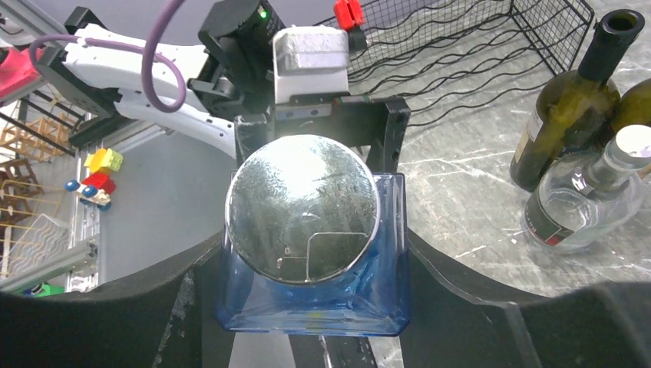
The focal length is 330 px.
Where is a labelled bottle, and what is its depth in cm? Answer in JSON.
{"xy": [577, 101], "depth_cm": 33.7}
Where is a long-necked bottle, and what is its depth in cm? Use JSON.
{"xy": [633, 109], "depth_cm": 33.8}
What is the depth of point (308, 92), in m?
0.245
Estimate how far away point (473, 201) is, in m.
0.533
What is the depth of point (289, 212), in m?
0.093
